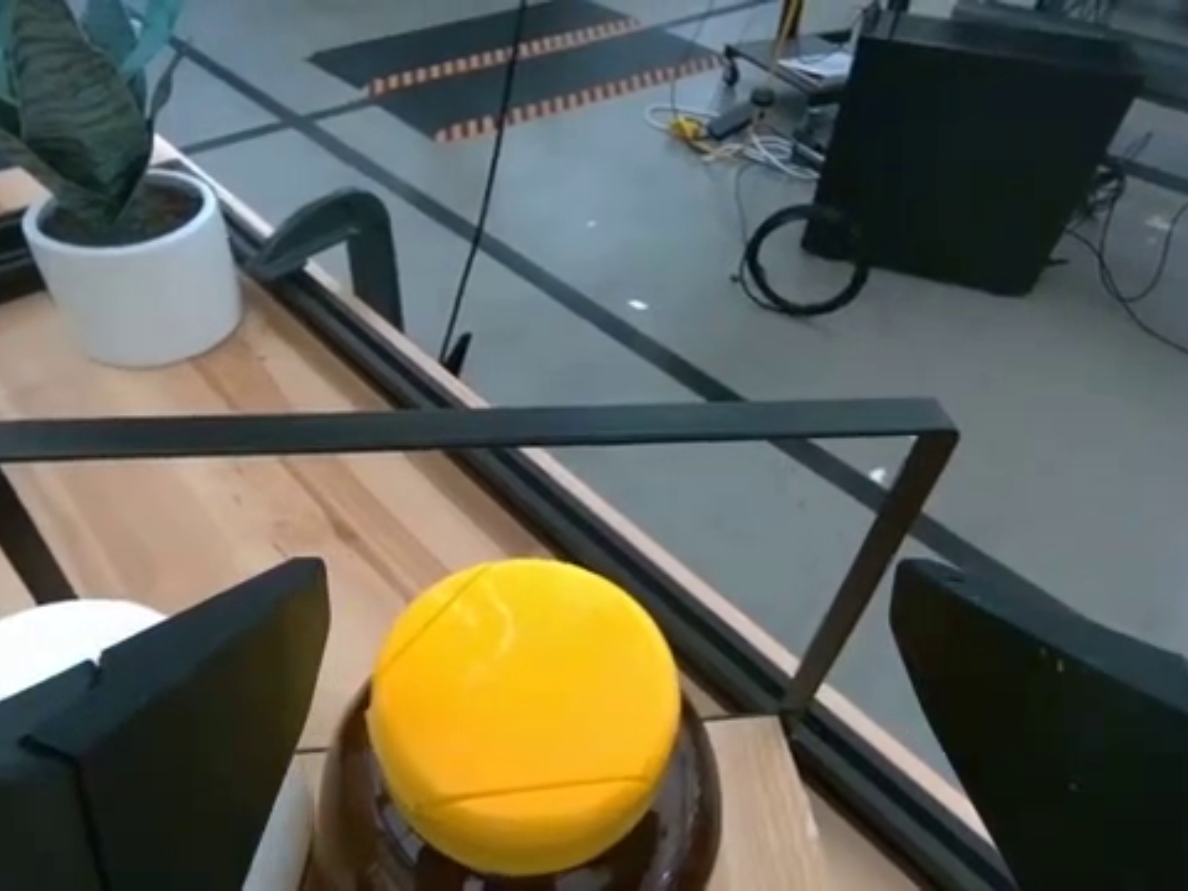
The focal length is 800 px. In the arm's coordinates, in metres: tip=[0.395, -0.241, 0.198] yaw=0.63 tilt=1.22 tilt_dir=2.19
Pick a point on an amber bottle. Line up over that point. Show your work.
Amber bottle: pixel (528, 681)
Going straight down, the gripper lands at: (612, 659)
Error right in the image ≈ -0.012 m
Error up in the image ≈ -0.003 m
Image right, in the arm's axes = (cos(yaw), sin(yaw)) = (cos(0.63), sin(0.63)) = (0.808, 0.589)
Image up, in the arm's axes = (-sin(yaw), cos(yaw)) = (-0.589, 0.808)
Move = error right × image right + error up × image up = -0.012 × (0.808, 0.589) + (-0.003) × (-0.589, 0.808) = (-0.008, -0.009) m
New position = tip + move = (0.395, -0.241) + (-0.008, -0.009) = (0.387, -0.250) m
Distance to move = √((-0.008)² + (-0.009)²) = 0.012 m
Lined up before moving (within 0.02 m)? 0.012 < 0.02, so yes
